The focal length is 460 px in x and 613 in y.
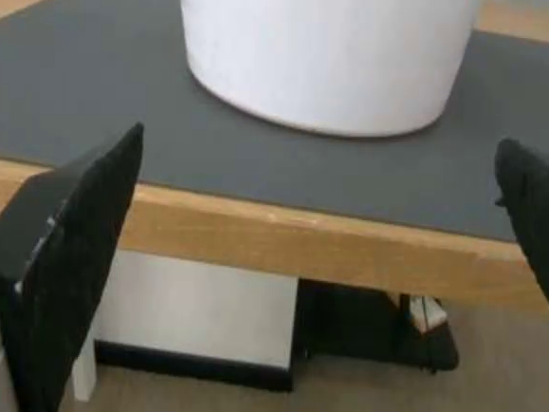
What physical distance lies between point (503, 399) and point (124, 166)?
1.34 meters

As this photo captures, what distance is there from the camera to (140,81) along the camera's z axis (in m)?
0.32

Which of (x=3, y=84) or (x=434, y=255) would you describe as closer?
(x=434, y=255)

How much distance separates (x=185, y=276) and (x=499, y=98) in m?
0.84

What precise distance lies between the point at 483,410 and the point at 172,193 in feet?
3.92

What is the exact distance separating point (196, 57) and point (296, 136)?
0.08 m

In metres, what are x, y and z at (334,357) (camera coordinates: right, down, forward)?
(0.163, 0.304, 1.272)

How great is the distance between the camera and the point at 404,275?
0.774ft

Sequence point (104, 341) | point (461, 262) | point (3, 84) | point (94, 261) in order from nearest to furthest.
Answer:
point (94, 261)
point (461, 262)
point (3, 84)
point (104, 341)

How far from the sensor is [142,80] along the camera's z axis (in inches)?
12.59

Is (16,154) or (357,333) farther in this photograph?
(357,333)

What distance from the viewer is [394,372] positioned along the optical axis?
1256 millimetres

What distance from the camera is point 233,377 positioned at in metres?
1.18

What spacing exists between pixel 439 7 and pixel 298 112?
9.2 cm

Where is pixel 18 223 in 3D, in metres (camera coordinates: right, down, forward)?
(-0.048, 0.002, 0.088)

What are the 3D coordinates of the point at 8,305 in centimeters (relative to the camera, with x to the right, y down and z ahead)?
(-4.5, 1.2, 7.8)

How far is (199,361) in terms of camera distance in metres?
1.17

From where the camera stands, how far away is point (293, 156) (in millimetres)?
266

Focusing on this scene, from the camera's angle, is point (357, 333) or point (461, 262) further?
point (357, 333)

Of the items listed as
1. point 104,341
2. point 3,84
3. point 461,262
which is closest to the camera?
point 461,262

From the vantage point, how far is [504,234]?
9.24 inches

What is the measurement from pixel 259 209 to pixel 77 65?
18.0 centimetres

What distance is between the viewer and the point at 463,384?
1.25 m
